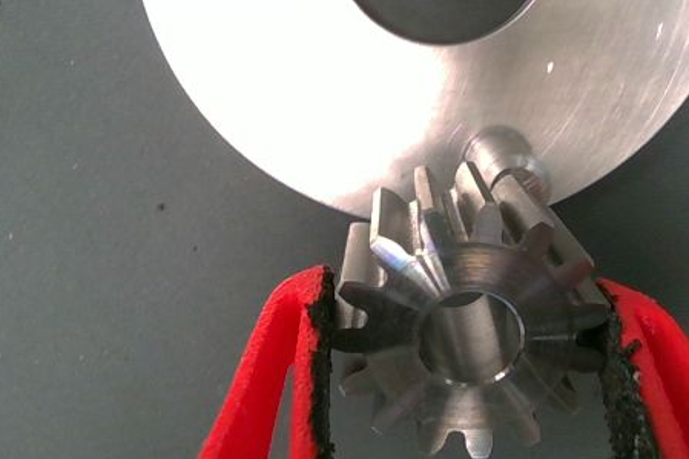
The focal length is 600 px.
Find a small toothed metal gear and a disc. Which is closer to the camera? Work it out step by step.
Small toothed metal gear: at (467, 290), depth ≈ 8.4 cm
Disc: at (330, 102), depth ≈ 13.4 cm
Comparison: 8.4 < 13.4
Closer: small toothed metal gear
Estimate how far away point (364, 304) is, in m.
0.09
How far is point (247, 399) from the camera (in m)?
0.07
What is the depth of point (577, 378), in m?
0.16
